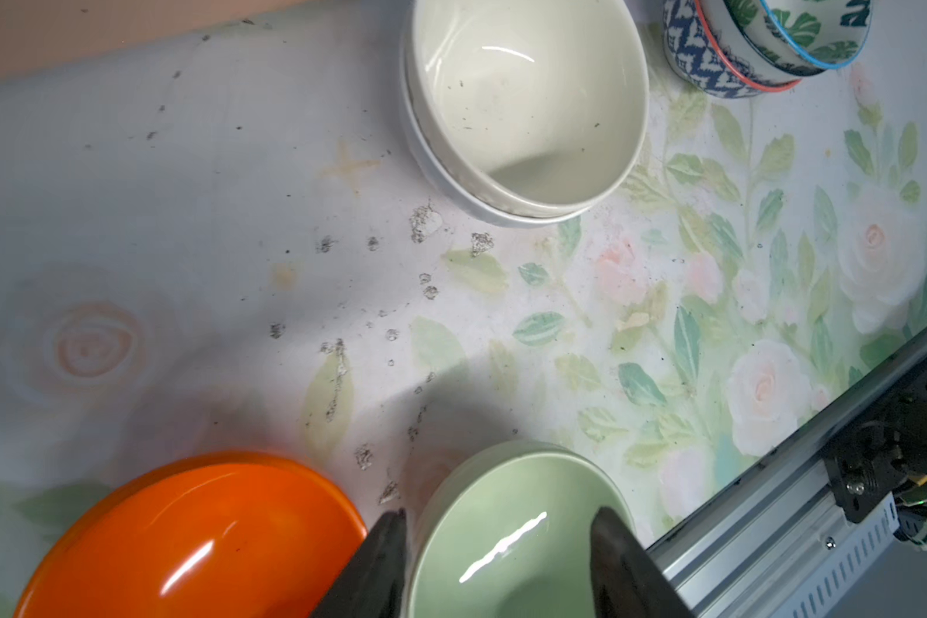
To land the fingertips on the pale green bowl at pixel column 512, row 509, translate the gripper 0.6 cm right, 10.8 cm down and 7.5 cm forward.
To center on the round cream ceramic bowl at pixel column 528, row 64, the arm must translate right.
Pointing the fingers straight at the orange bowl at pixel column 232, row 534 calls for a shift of 12.0 cm left and 8.4 cm down.
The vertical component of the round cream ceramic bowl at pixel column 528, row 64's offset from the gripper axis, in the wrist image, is 9.2 cm up.
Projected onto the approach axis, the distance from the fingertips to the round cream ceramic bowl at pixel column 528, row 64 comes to 16.9 cm.
